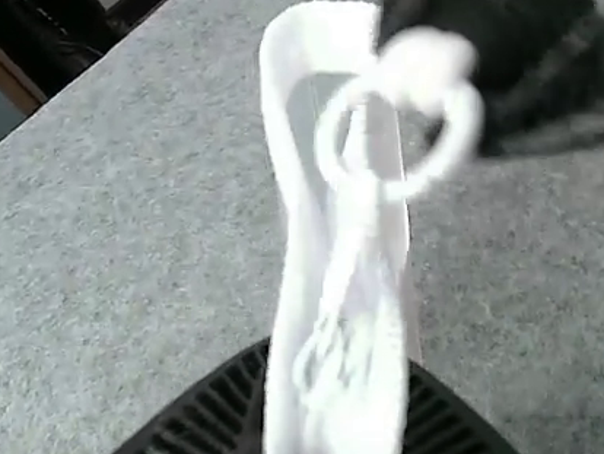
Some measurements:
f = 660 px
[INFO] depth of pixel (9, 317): 42.7cm.
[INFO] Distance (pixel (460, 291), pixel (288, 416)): 23.9cm.
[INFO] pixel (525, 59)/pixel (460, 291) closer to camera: Pixel (525, 59).
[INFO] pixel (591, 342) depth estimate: 29.4cm.
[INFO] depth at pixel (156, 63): 51.3cm.
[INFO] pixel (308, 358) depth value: 10.8cm.
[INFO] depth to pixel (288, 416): 10.4cm.
